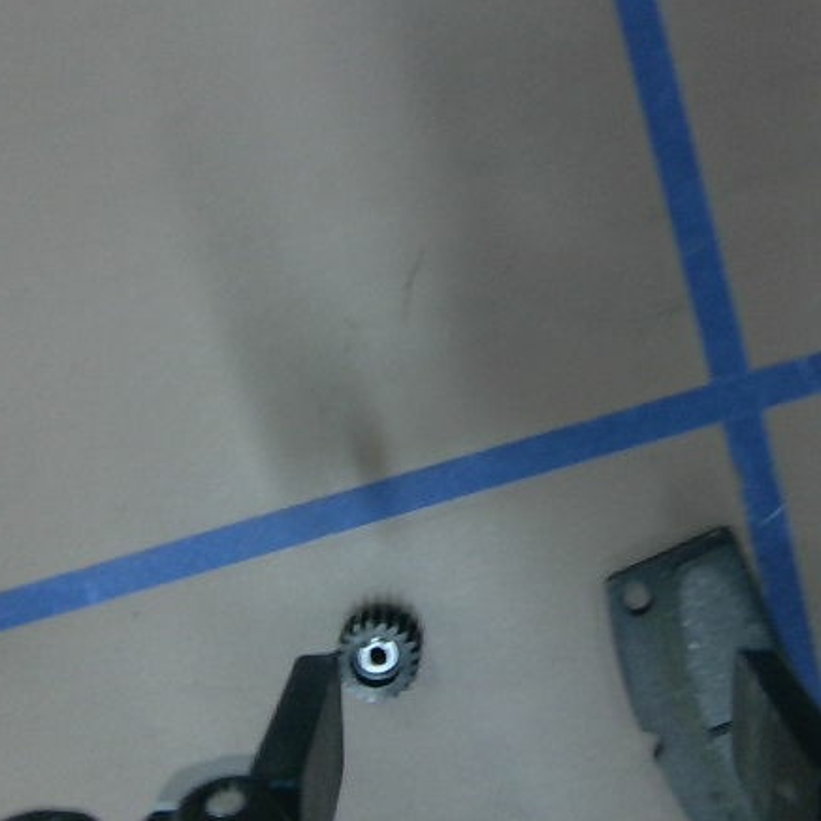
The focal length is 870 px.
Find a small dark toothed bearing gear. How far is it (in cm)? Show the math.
Position in the image: (379, 637)
Opposite edges: (380, 605), (380, 699)
Apparent size = 699 - 605 = 94 px
Actual size ≈ 2.3 cm
Distance = focal length × actual size / apparent size = 870 × 2.3 / 94 = 21.3 cm
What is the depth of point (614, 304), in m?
0.218
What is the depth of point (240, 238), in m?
0.216
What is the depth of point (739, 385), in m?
0.220
